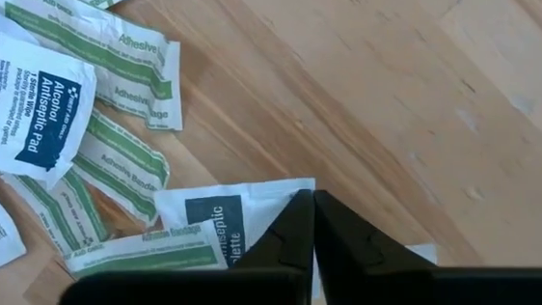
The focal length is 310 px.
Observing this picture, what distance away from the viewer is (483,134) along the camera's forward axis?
8.7 centimetres

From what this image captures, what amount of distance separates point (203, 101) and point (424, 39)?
7.3 centimetres

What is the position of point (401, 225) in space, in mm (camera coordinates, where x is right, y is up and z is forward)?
(43, -24, 100)

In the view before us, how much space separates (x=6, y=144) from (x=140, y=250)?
65 millimetres

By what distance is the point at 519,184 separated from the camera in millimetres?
87

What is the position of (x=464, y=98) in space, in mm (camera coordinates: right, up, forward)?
(56, 15, 86)

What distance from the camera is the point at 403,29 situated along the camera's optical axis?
8.6 cm

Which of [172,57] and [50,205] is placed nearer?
[172,57]

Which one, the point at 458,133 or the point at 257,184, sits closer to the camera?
the point at 458,133

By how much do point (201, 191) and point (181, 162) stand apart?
0.51 inches

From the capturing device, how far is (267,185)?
110 mm

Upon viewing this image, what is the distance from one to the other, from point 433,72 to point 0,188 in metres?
0.185

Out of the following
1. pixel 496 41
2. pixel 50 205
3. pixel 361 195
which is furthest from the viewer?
pixel 50 205

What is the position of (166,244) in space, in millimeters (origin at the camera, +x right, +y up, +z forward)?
(-41, -37, 126)

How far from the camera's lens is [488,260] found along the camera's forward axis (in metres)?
0.095

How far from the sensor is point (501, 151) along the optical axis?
8.7 cm

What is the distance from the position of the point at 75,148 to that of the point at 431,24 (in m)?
0.127

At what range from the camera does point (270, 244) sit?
0.219 feet

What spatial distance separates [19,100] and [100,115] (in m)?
0.032

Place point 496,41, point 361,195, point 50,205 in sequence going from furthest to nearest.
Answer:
1. point 50,205
2. point 361,195
3. point 496,41

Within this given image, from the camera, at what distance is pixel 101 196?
129 mm

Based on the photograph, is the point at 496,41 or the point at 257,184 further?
the point at 257,184

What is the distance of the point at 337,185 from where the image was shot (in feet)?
0.339
